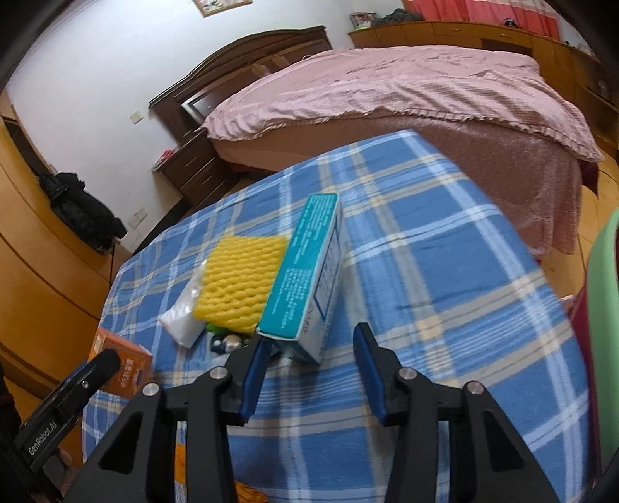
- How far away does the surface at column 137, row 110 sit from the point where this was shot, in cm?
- ~114.0 cm.
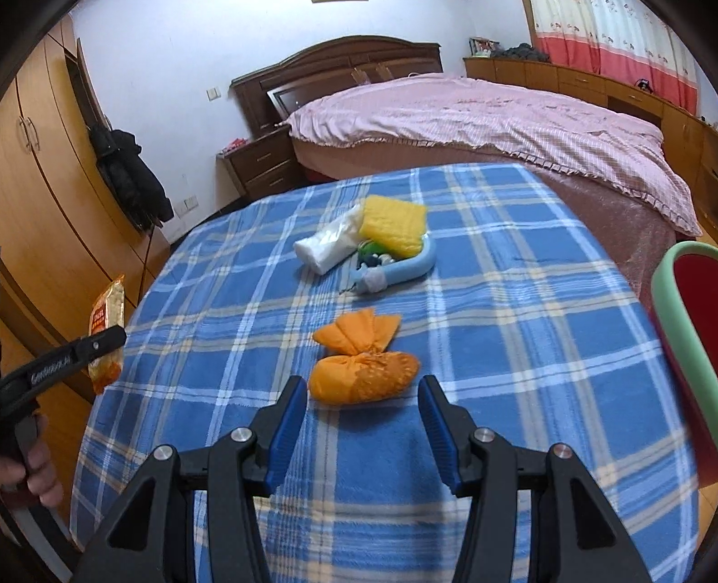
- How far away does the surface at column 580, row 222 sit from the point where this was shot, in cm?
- ~21.3 cm.
